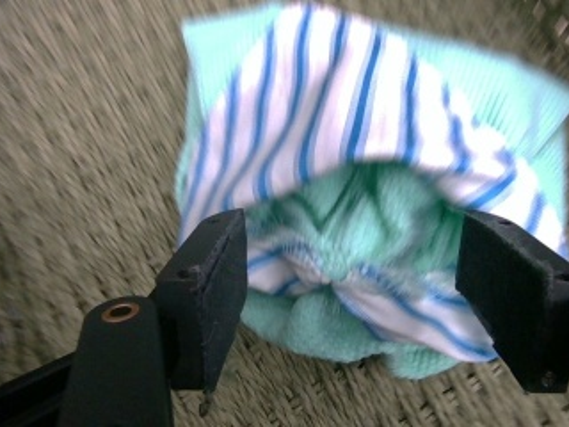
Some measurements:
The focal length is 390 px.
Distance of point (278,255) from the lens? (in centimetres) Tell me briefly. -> Close to 12.1 centimeters.
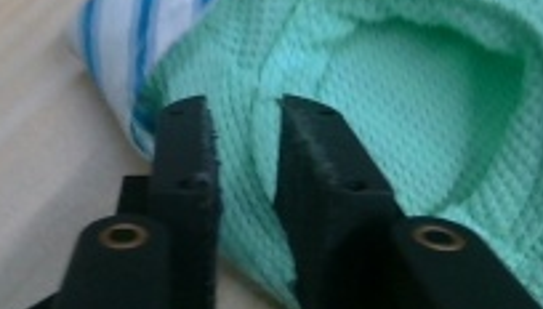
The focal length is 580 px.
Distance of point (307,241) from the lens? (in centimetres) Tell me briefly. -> Close to 8.6 centimeters.
